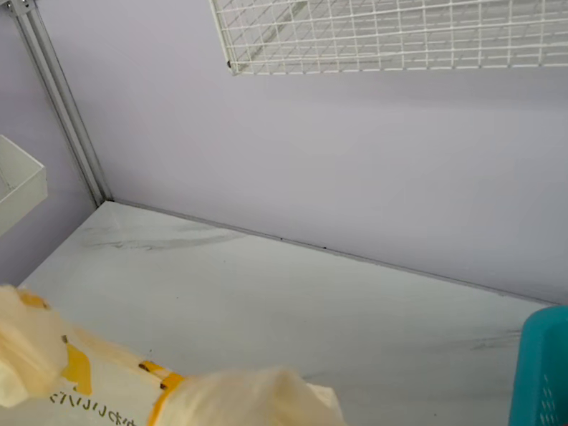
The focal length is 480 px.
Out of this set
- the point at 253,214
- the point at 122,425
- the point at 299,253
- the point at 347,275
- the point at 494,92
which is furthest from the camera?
the point at 253,214

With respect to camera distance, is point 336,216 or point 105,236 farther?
point 105,236

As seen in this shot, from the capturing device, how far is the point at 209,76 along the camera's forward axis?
612 millimetres

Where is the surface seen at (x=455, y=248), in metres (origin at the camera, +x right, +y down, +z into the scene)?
(0.174, 0.033, 0.606)

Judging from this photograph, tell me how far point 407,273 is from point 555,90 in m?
0.24

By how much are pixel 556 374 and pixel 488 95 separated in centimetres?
21.9

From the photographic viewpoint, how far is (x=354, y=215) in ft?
2.11

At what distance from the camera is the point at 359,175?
1.982ft

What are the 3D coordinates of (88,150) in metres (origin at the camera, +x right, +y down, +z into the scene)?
(-0.355, -0.107, 0.819)

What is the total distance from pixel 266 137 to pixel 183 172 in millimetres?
175

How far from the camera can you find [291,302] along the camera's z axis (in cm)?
61.3

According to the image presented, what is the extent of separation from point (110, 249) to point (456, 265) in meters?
0.47

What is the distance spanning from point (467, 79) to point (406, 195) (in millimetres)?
140

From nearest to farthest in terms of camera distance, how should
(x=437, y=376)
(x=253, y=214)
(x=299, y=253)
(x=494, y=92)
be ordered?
(x=494, y=92) < (x=437, y=376) < (x=299, y=253) < (x=253, y=214)

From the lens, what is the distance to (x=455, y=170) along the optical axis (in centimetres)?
55.2

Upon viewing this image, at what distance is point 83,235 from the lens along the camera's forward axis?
78.4 cm

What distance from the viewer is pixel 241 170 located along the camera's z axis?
68.2cm

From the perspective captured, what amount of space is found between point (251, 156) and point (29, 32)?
0.41m

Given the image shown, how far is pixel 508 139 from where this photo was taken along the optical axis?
51.3 centimetres

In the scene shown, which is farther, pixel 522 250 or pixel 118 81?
pixel 118 81

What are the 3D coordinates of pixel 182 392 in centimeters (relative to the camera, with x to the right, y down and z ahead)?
(-2.2, 3.6, 10.4)

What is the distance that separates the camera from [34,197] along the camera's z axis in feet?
1.99

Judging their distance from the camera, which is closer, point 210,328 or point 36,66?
point 210,328
